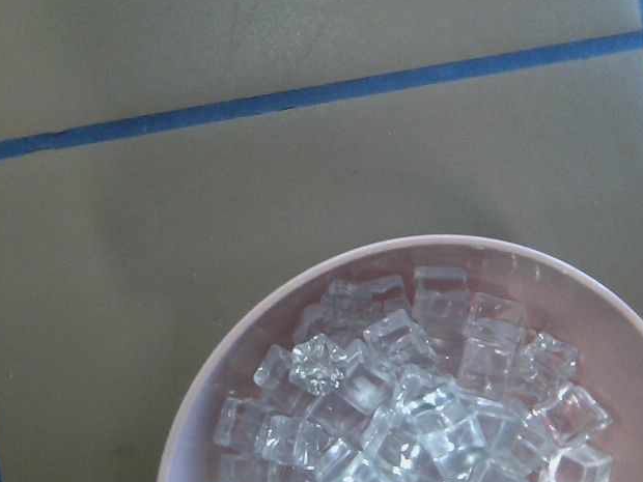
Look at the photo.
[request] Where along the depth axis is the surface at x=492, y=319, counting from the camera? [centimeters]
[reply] about 21.5 centimeters
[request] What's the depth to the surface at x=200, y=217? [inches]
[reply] about 10.3 inches
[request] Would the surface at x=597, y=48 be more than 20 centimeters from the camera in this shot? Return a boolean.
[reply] true
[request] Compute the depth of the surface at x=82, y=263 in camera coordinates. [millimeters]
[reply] about 260 millimeters
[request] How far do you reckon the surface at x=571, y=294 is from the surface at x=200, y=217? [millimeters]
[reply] about 183 millimeters
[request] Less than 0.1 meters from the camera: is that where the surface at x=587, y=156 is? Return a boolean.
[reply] false
